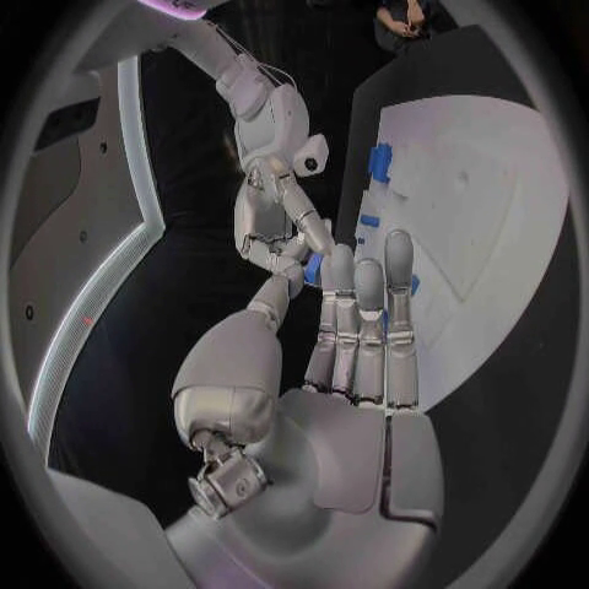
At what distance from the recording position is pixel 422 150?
15.6 cm

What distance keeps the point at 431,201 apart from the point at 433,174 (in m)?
0.029

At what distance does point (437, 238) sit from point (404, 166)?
123mm

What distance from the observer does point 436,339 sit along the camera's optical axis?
148 millimetres

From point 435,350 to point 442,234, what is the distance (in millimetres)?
105

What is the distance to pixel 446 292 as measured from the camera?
13.8 cm

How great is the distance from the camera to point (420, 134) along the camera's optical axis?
154 mm

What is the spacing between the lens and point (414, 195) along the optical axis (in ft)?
0.621

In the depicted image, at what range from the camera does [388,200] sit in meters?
0.264

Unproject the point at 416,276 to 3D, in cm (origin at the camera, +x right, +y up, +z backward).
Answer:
(15.8, 1.8, -18.7)

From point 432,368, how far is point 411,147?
24.9cm

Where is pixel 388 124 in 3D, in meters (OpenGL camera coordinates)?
(0.178, 0.265, -0.231)

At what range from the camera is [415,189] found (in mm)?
185

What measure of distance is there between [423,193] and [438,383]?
0.624 feet

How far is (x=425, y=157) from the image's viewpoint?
0.154 meters

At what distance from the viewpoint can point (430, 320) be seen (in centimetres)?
16.0

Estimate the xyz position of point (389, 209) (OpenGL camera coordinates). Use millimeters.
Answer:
(167, 123, -260)

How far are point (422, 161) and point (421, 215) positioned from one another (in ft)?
0.206
